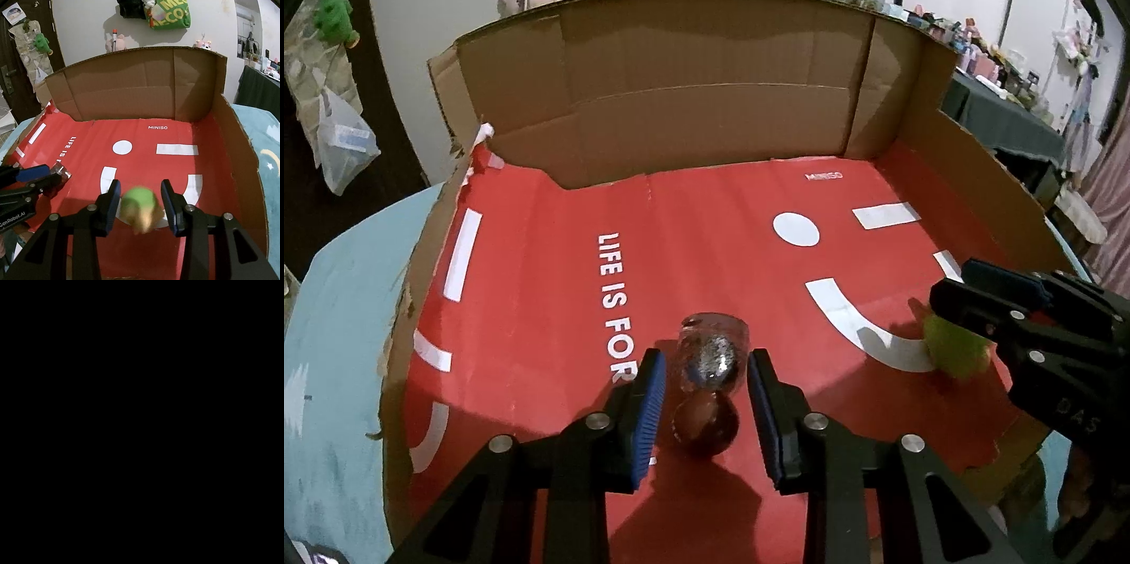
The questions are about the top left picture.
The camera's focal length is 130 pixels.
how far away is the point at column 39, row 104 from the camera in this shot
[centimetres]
92.4cm
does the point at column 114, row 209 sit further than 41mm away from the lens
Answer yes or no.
yes
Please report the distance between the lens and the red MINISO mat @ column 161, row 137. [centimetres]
22.1cm
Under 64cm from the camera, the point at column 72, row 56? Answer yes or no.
no
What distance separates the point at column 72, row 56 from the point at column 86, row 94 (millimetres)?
1319mm
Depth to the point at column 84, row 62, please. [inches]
7.7in
